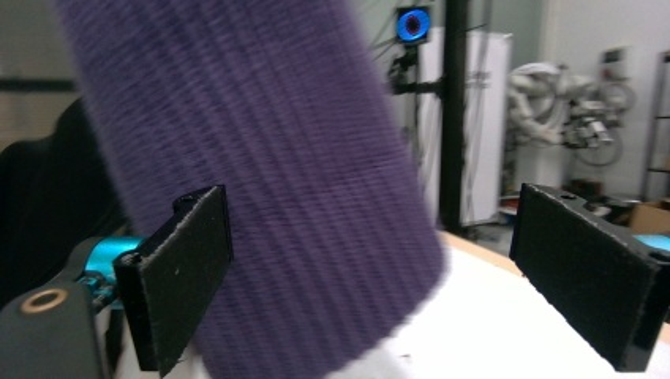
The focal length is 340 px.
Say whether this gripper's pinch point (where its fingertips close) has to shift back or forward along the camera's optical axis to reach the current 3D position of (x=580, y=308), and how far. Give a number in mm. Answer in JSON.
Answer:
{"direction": "back", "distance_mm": 35}

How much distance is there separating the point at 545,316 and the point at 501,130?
6.929 ft

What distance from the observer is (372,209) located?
135 mm

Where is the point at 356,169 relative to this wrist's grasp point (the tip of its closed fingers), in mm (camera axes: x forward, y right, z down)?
(21, -1, -14)

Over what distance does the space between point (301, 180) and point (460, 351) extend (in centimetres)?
30.5

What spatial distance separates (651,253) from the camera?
6.4cm

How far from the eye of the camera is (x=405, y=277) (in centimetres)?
14.0

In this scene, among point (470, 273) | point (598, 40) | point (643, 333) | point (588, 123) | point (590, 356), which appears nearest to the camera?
point (643, 333)

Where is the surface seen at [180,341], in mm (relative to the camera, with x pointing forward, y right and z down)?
(71, -32, 32)

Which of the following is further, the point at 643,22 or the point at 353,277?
the point at 643,22

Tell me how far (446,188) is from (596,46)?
2445 millimetres

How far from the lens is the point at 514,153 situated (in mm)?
2945

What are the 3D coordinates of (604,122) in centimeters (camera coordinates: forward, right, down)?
(253.8, 200.6, -49.5)

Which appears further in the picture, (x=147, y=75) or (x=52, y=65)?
(x=52, y=65)

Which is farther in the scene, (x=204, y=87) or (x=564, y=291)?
(x=204, y=87)

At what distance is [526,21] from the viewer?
2.923 metres

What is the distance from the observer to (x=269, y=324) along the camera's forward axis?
13.1 cm

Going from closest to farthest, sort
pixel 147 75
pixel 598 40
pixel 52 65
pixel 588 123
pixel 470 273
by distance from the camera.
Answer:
pixel 147 75
pixel 470 273
pixel 52 65
pixel 588 123
pixel 598 40

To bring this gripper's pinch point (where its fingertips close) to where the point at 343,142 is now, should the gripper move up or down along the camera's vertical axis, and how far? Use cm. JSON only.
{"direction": "up", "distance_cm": 2.4}

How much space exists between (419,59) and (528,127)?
1488 millimetres

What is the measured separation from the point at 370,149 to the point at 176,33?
8.2 centimetres

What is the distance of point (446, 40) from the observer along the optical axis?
137.8cm

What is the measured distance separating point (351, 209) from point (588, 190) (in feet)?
11.023

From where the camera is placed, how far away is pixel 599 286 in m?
0.072

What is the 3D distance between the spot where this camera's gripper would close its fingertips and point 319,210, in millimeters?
24

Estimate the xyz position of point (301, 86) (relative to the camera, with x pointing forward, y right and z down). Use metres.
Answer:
(0.127, -0.013, -0.038)

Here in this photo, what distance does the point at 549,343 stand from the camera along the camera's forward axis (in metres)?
0.349
